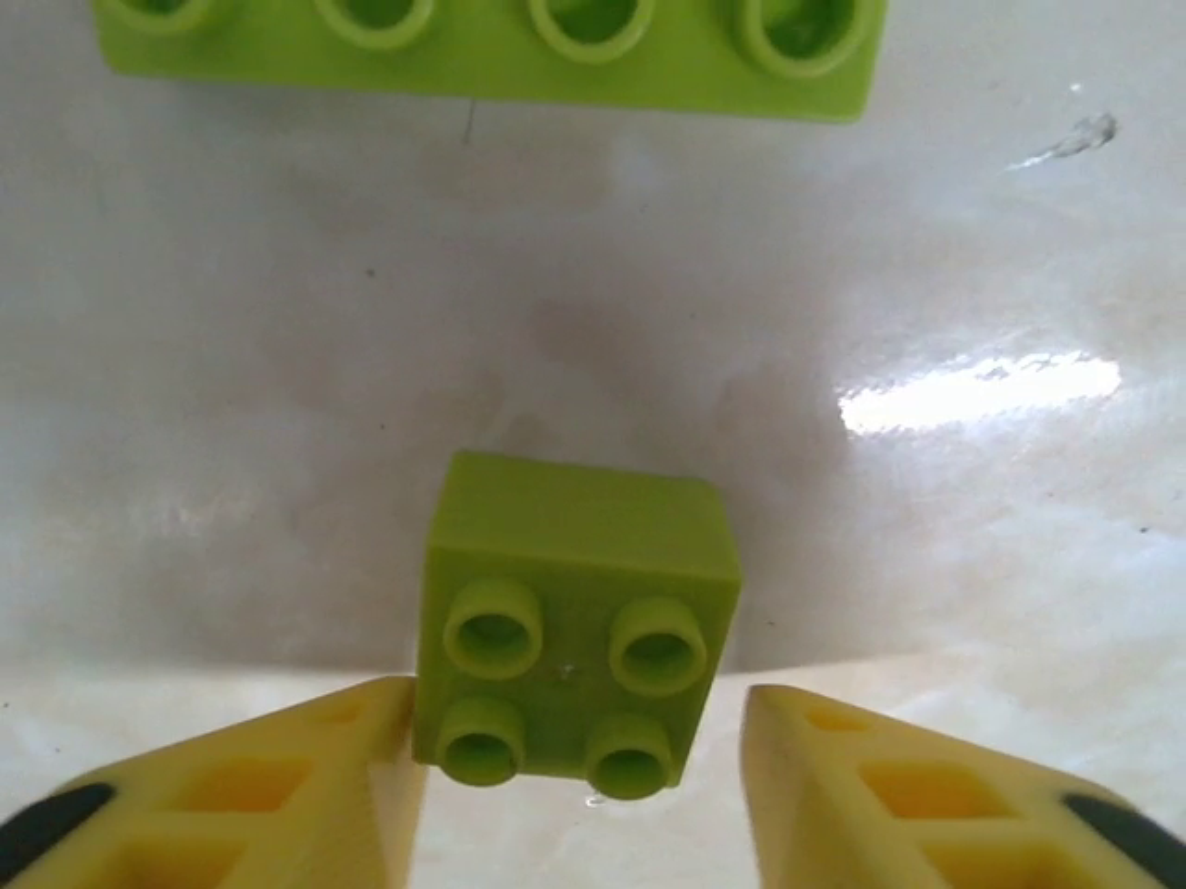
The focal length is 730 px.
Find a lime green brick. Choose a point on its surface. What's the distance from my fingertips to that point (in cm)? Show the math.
Where the fingertips would meet: at (586, 716), depth ~ 9.4 cm
Lime green brick: at (582, 584), depth ~ 7.2 cm
Ahead = object depth - fingertip depth = 7.2 - 9.4 = -2.2 cm
Right of the fingertips ~ -0.1 cm
Down from the fingertips ~ -2.1 cm
Total distance = sqrt(ahead**2 + right**2 + down**2) = sqrt((-2.2)**2 + (-0.1)**2 + (-2.1)**2) = 3.0 cm
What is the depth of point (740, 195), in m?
0.073
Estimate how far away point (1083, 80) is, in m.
0.068
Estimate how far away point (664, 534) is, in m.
0.076
